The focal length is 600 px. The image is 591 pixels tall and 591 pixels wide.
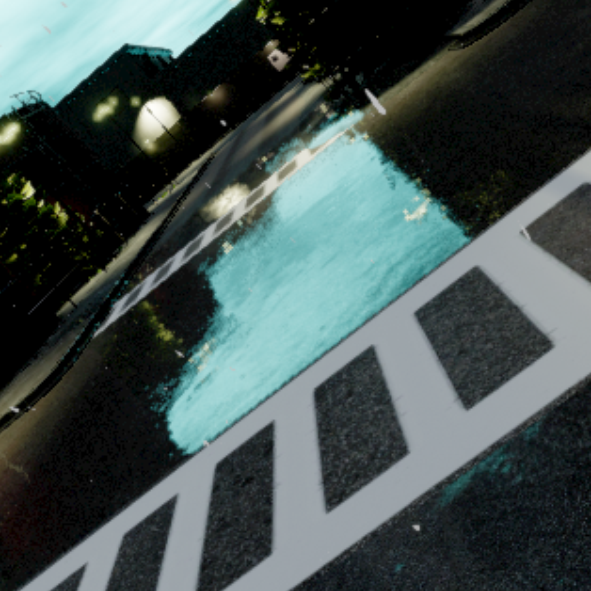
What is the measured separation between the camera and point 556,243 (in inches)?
221

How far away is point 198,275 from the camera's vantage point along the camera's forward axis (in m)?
16.3

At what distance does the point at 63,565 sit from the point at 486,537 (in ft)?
19.8

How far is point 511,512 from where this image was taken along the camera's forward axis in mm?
3884

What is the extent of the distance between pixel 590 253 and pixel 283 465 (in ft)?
11.3

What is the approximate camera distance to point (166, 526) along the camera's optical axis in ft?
22.7

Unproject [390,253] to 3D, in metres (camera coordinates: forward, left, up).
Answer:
(8.25, -1.31, 0.62)

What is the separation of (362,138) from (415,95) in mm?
1782

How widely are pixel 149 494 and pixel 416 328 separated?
3.97 m

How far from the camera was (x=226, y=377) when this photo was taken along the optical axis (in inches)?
356

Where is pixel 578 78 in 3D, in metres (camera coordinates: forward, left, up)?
(8.26, -4.11, 3.16)

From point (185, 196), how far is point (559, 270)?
37.1 meters

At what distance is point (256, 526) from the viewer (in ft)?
18.7

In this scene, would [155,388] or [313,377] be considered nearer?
[313,377]

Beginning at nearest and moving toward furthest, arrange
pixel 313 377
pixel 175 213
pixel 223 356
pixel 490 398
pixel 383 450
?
pixel 490 398
pixel 383 450
pixel 313 377
pixel 223 356
pixel 175 213

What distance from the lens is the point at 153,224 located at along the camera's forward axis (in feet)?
134

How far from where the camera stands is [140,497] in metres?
7.96

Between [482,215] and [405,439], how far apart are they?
10.6ft

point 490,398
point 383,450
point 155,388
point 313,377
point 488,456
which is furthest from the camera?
point 155,388

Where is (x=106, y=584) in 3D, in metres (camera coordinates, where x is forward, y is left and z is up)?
(6.89, 1.97, -2.94)

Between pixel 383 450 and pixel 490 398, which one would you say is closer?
pixel 490 398

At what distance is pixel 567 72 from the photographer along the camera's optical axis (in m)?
8.74

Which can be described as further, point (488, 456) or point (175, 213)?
point (175, 213)
